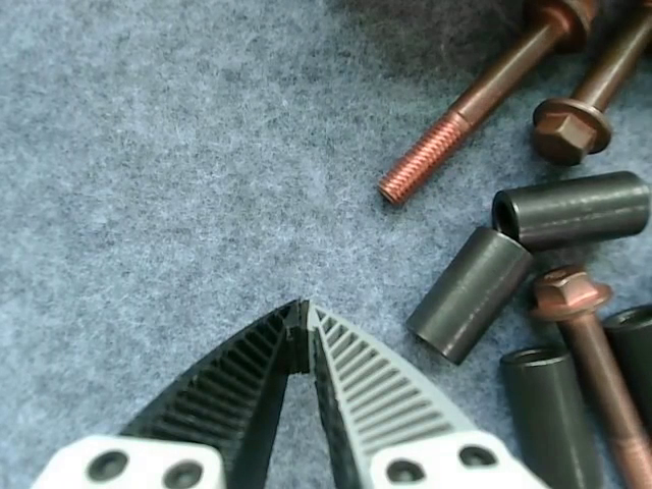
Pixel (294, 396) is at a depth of 12 cm.
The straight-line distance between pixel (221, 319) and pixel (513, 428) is 8 cm.
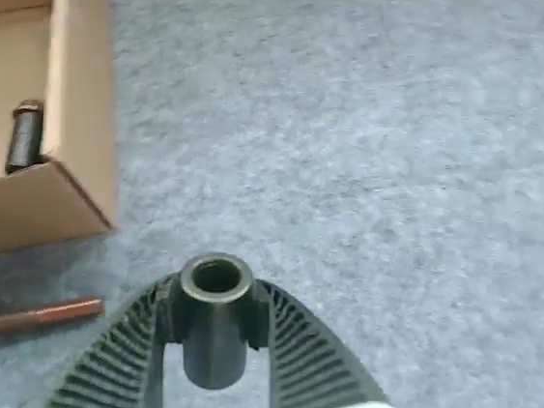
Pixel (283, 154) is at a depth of 23 cm.
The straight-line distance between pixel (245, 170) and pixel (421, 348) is 11 cm.
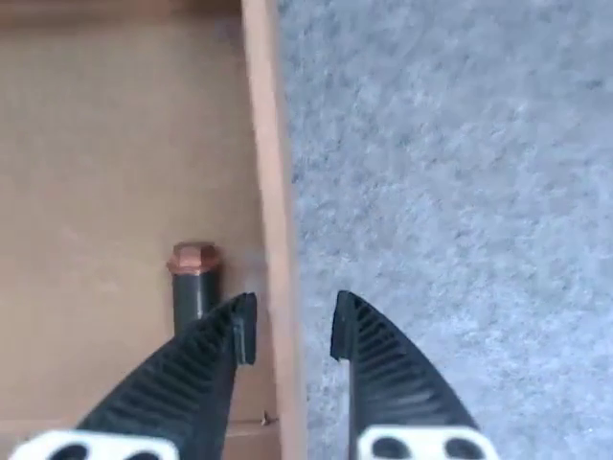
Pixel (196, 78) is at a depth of 17 cm.
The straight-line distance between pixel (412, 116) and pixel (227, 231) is 8 cm.
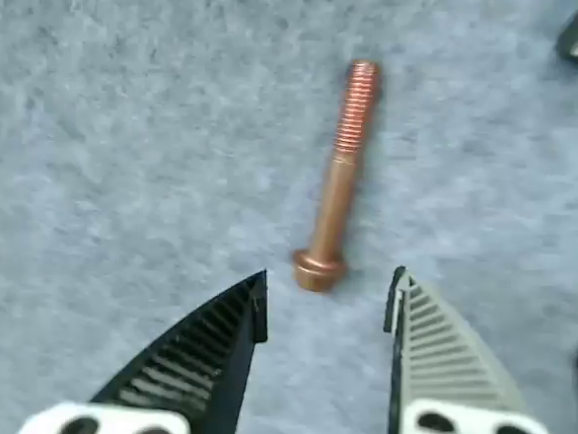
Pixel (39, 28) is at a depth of 15 cm.
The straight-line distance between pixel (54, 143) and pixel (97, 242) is 4 cm.
